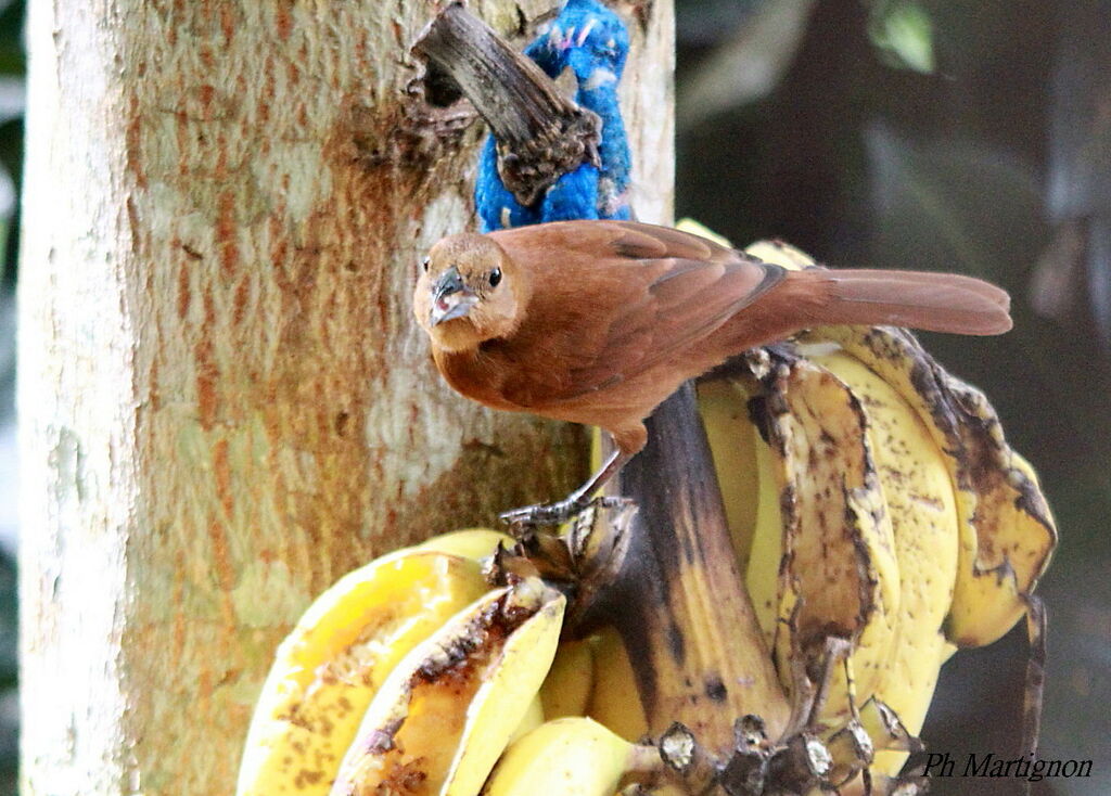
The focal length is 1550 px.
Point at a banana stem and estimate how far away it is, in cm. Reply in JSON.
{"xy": [689, 591], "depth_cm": 42.7}
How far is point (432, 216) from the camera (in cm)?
45.3
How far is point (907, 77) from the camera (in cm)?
52.1
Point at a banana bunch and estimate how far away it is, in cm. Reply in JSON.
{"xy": [868, 526], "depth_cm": 42.4}
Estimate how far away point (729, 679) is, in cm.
42.2
